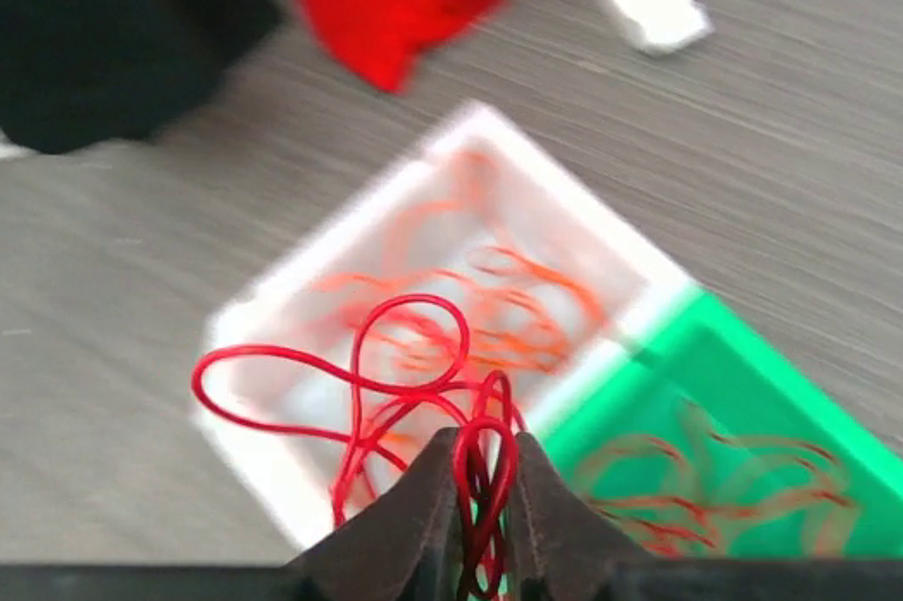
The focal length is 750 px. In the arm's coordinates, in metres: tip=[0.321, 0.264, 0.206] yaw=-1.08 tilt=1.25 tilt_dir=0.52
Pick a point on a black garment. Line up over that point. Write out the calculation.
Black garment: at (87, 30)
Where the gripper would land: (533, 556)
Gap right in the image ≈ -0.144 m
Gap up in the image ≈ 0.162 m
Image right, in the arm's axes = (cos(yaw), sin(yaw)) = (cos(-1.08), sin(-1.08)) = (0.471, -0.882)
Image up, in the arm's axes = (-sin(yaw), cos(yaw)) = (0.882, 0.471)
Move = gap right · image right + gap up · image up = -0.144 · (0.471, -0.882) + 0.162 · (0.882, 0.471) = (0.075, 0.203) m
New position = tip + move = (0.321, 0.264) + (0.075, 0.203) = (0.396, 0.467) m
Length of the move = √(0.075² + 0.203²) = 0.216 m
Lined up before moving (within 0.02 m)? 0.216 ≥ 0.02, so no
